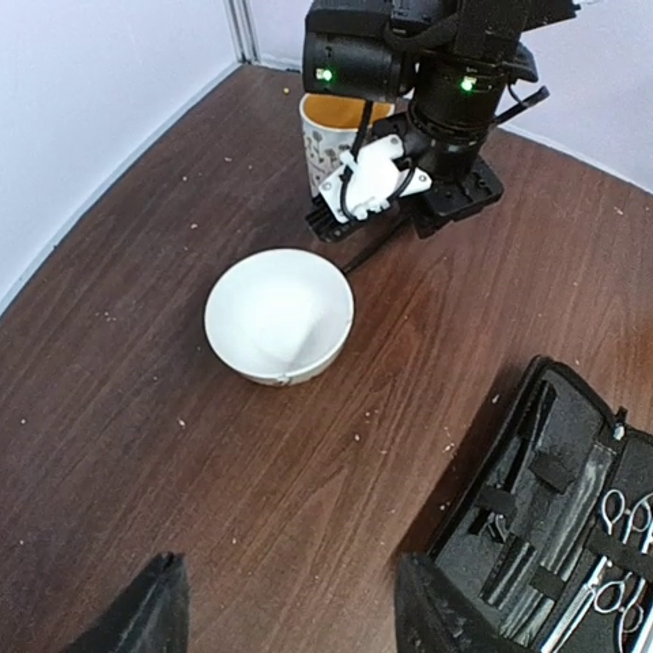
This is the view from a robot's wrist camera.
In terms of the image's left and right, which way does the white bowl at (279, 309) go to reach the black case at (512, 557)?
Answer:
right
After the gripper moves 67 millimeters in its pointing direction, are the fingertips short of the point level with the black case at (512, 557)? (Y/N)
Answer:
Y.
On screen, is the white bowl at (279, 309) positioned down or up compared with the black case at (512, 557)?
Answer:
up
